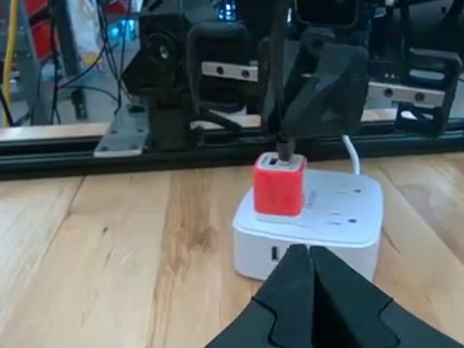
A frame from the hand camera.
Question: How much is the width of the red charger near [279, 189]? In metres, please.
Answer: about 0.033 metres

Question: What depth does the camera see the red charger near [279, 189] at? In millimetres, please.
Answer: about 272 millimetres

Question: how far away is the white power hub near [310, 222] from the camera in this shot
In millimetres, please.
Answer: about 275 millimetres

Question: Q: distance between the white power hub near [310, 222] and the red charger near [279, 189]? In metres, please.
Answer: about 0.030 metres

